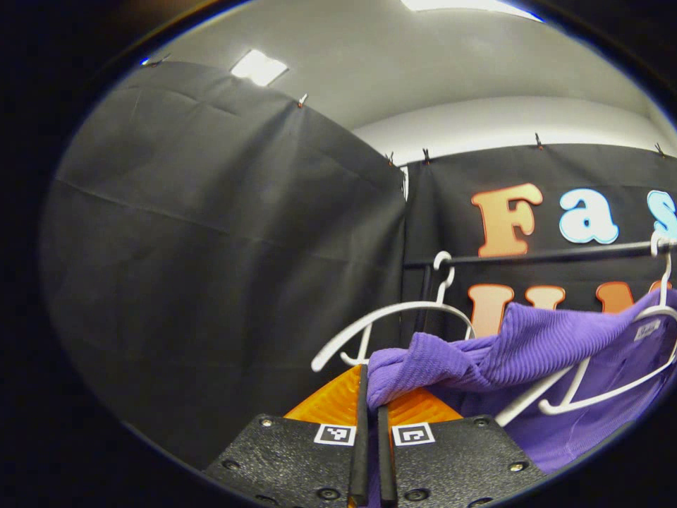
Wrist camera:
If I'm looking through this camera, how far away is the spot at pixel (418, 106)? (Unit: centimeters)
Approx. 173.0cm
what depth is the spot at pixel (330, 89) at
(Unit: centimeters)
Approx. 159.5cm
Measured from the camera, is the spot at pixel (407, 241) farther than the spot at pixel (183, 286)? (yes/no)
Yes
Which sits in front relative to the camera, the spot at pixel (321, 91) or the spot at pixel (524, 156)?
The spot at pixel (524, 156)
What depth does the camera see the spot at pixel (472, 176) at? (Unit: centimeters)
Approx. 72.5cm
